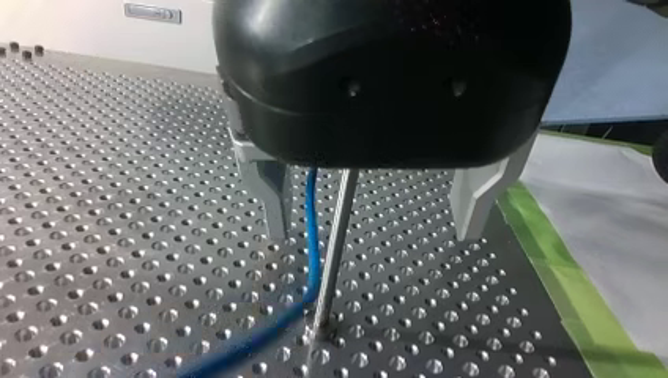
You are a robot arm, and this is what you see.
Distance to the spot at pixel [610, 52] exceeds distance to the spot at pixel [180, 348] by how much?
About 59 centimetres

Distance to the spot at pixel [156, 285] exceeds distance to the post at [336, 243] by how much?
About 4 centimetres

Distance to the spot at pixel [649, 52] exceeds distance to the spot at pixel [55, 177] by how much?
About 47 centimetres

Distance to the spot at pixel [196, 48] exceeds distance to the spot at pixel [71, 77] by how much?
About 51 centimetres

